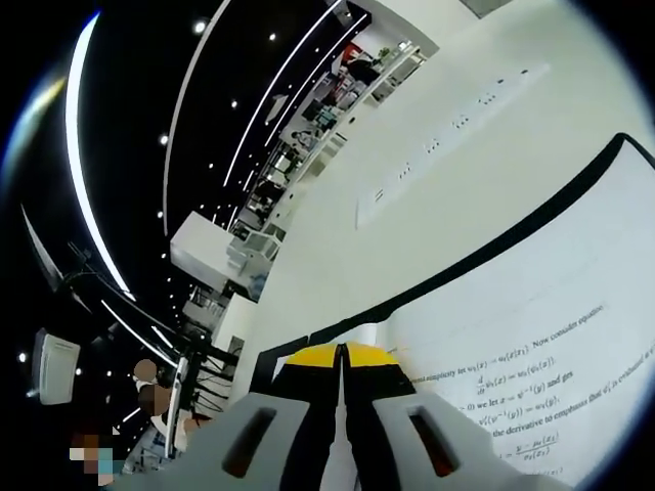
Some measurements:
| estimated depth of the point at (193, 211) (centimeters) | 413.6 |
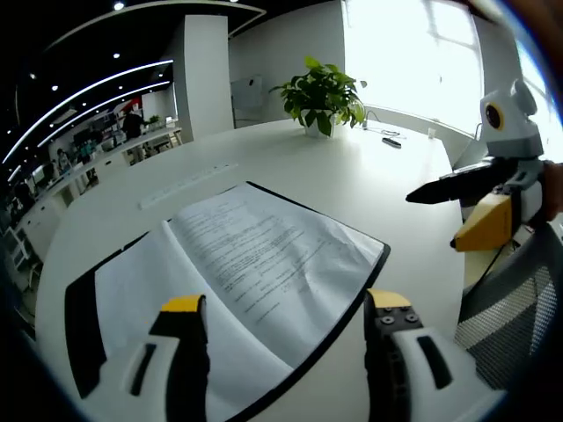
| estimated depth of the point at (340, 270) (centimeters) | 19.1 |
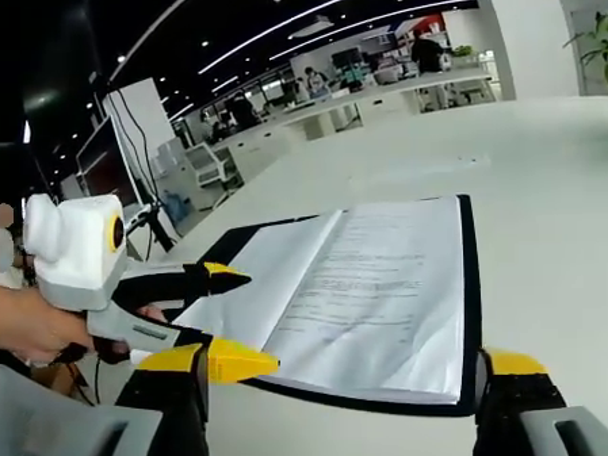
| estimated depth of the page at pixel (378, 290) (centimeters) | 27.4 |
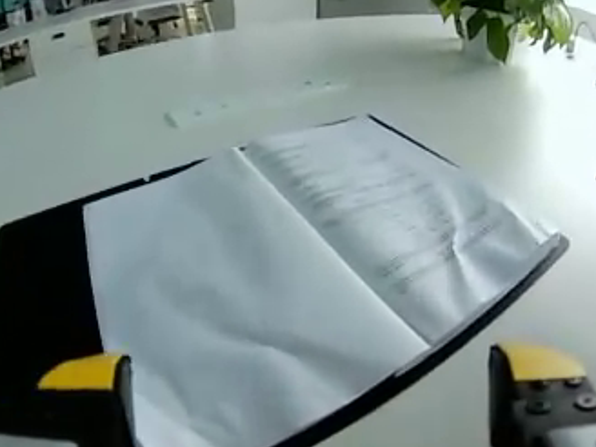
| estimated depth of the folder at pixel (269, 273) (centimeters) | 28.2 |
